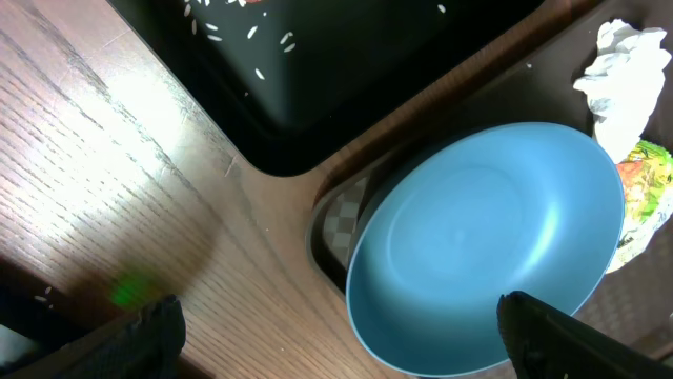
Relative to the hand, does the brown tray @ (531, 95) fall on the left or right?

Right

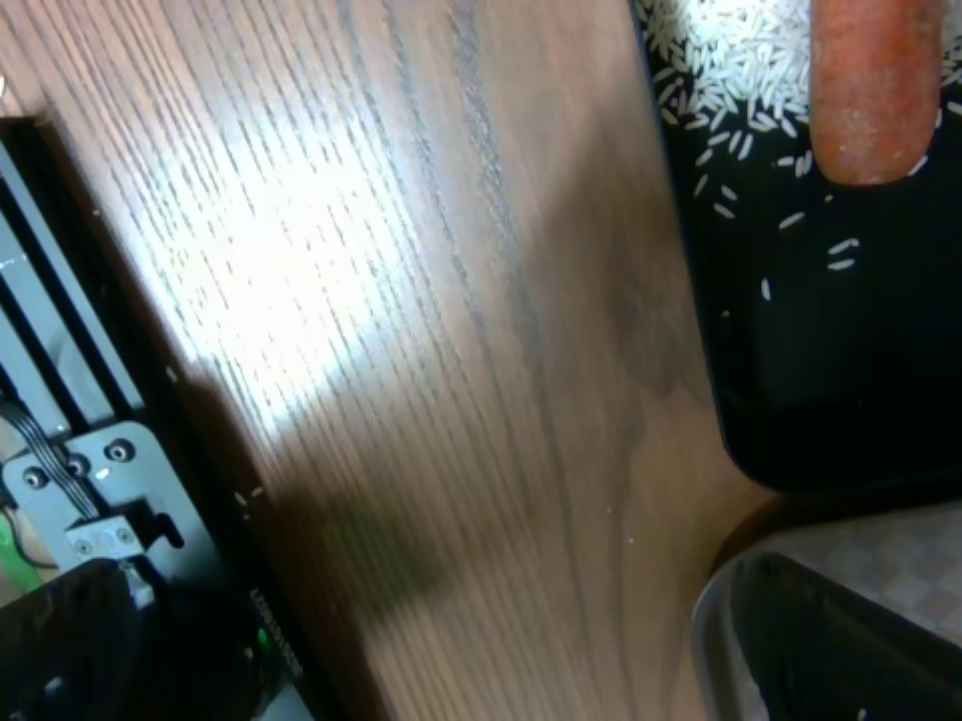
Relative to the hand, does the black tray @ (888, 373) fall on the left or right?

Right

